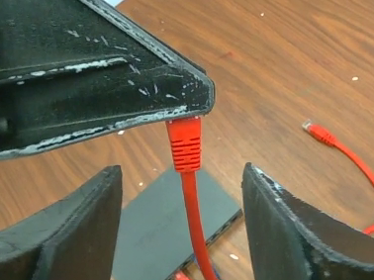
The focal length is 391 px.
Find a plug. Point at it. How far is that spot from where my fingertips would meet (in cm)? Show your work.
Where the fingertips would meet: at (180, 173), depth ≈ 14.9 cm
Plug: at (184, 142), depth ≈ 15.0 cm
Forward = object depth − fingertip depth = 15.0 − 14.9 = 0.1 cm
Right of the fingertips ≈ 0.2 cm
Down from the fingertips ≈ -1.2 cm
Straight-line distance = √(forward² + right² + down²) = √(0.1² + 0.2² + (-1.2)²) = 1.2 cm
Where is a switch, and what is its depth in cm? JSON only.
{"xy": [150, 241], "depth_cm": 44.5}
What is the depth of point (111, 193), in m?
0.13
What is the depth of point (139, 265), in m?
0.43
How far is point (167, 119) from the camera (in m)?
0.14
